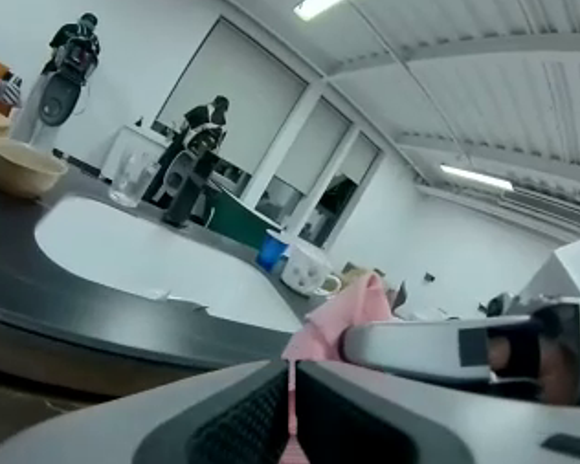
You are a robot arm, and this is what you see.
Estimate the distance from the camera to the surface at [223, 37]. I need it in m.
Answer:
About 3.14 m
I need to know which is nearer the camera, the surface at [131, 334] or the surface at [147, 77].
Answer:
The surface at [131, 334]
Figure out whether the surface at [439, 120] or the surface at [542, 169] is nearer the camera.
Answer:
The surface at [542, 169]
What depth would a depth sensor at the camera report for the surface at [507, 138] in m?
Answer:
About 2.71 m
